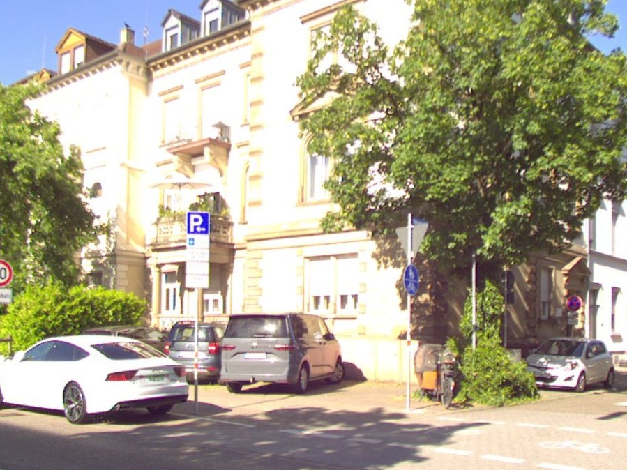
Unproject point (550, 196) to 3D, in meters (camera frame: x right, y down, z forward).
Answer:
(5.61, -0.86, 16.78)

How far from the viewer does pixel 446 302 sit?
20255 mm

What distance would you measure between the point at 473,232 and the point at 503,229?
0.91 m

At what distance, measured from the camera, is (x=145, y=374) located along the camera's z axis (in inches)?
435

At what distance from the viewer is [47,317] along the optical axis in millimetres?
22572

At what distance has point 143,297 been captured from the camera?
30.8 meters

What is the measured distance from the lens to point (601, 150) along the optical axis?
15989 mm

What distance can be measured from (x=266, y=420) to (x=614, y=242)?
26.3 meters

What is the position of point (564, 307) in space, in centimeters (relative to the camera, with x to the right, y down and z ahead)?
(964, 272, 2682)

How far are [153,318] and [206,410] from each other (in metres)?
14.4

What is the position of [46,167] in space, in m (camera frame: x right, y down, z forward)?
(-5.44, -1.32, 14.20)

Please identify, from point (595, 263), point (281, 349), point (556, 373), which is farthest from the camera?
point (595, 263)

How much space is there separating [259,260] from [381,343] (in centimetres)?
579

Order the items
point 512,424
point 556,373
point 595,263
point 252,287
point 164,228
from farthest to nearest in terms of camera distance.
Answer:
point 595,263 > point 164,228 > point 252,287 > point 556,373 > point 512,424

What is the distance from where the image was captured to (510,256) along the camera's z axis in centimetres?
1648

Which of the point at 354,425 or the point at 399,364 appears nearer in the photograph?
the point at 354,425

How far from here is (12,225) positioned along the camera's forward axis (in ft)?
51.6

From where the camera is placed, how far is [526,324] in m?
24.4

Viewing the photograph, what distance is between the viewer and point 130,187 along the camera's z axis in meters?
30.9

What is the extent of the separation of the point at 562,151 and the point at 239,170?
14632mm

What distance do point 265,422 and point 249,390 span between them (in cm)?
410

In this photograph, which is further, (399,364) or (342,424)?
(399,364)
